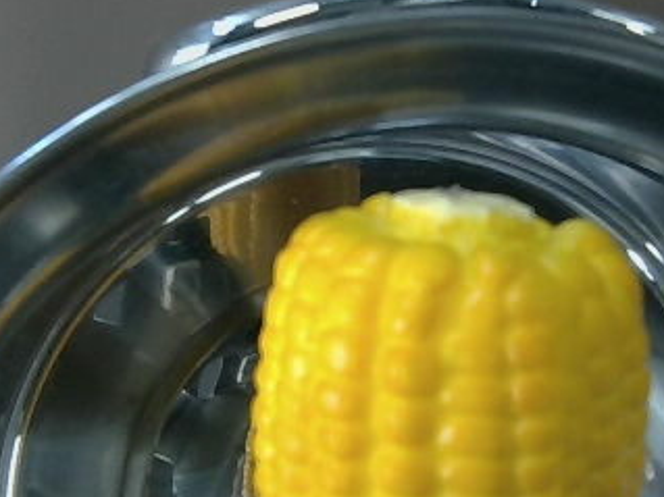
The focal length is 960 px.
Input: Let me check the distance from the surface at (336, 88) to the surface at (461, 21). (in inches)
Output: ~0.9 in
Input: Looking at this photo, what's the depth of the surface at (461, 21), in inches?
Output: ~6.2 in
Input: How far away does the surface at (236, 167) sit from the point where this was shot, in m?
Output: ~0.172 m
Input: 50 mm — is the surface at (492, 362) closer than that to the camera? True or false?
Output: False
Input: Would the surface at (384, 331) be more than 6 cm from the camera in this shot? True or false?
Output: True
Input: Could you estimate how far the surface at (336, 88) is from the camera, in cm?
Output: ~16.3 cm
